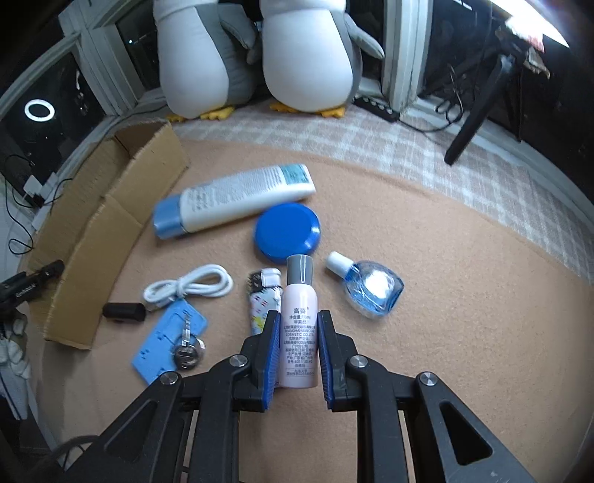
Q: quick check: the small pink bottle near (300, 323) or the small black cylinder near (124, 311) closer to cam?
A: The closer one is the small pink bottle.
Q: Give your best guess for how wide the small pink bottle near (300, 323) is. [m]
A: About 0.018 meters across.
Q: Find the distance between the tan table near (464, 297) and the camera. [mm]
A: About 143 millimeters.
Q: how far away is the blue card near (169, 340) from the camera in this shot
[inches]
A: It's about 5.9 inches away.
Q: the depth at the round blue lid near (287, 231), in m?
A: About 0.168 meters.
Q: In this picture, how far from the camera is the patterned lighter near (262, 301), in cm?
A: 15.1 centimeters, roughly.
